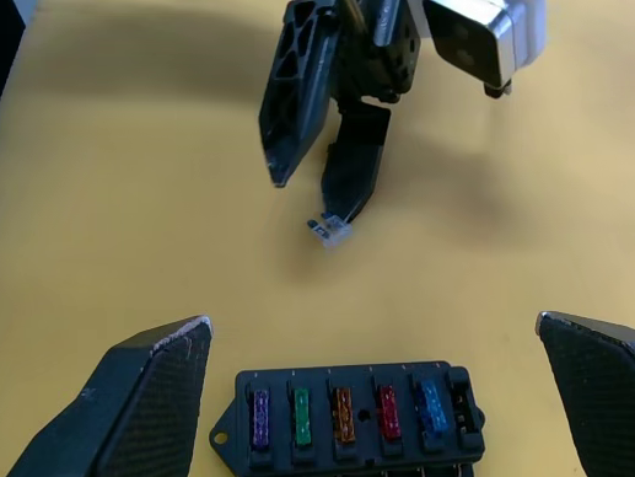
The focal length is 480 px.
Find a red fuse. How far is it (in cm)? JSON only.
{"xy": [388, 409], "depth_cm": 18.2}
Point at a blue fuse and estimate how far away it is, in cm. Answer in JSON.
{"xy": [435, 422], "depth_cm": 18.0}
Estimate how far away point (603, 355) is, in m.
0.080
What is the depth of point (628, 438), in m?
0.073
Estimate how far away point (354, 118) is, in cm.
25.9
